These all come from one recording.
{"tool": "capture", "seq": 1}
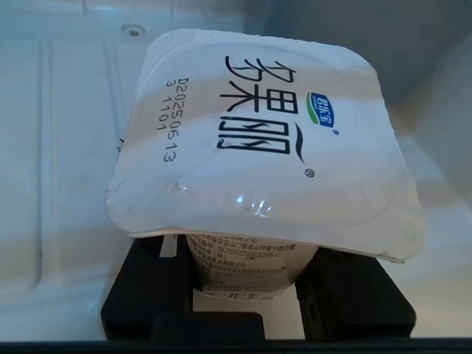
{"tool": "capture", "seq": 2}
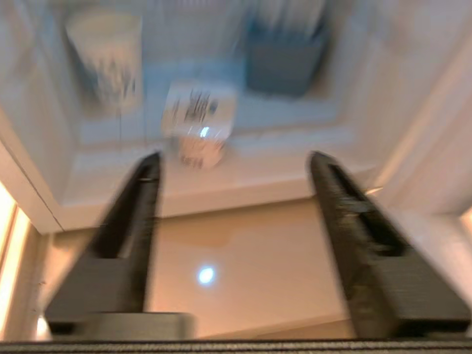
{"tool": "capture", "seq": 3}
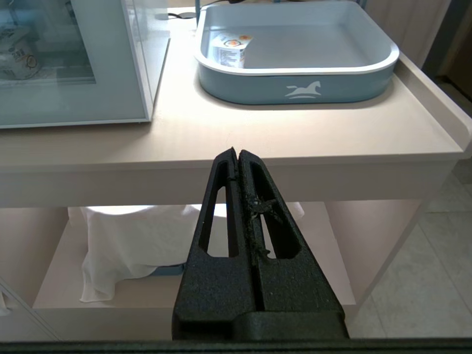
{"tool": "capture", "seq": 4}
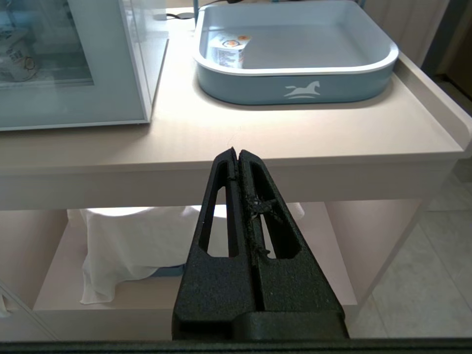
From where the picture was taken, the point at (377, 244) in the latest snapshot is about 684 mm away.
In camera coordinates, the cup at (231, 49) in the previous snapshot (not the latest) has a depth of 531 mm.
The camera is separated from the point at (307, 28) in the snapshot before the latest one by 737 mm.
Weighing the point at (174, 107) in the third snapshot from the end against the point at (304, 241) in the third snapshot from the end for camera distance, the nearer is the point at (174, 107) in the third snapshot from the end.
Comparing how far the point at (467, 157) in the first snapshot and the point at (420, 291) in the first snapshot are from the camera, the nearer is the point at (420, 291) in the first snapshot.
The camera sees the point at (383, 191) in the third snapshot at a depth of 496 mm.
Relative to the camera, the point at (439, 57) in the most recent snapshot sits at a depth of 2230 mm.
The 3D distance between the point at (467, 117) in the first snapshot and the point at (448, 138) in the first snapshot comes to 12 mm.
